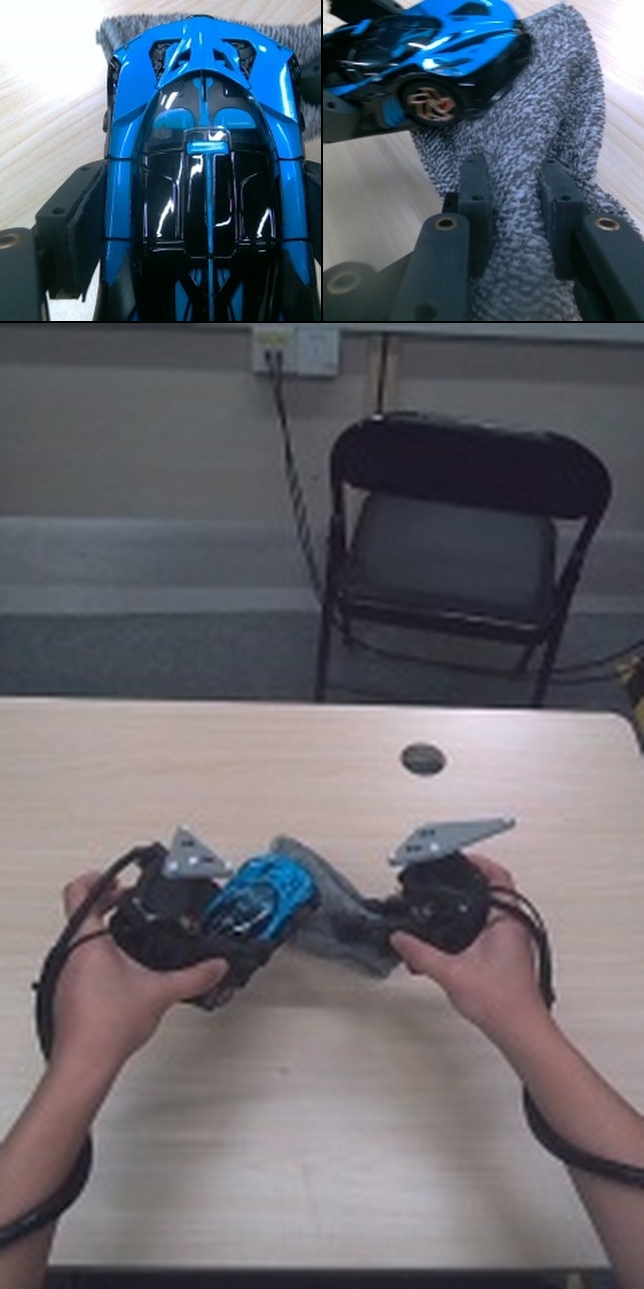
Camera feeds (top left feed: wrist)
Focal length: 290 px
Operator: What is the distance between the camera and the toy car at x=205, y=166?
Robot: 8 centimeters
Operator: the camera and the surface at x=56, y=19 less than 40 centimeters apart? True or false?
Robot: true
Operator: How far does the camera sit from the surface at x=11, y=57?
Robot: 25 centimeters
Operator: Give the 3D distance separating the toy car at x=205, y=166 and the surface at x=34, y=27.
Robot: 27 centimeters
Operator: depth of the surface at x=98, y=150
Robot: 21 centimeters
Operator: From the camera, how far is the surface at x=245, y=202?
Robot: 8 centimeters
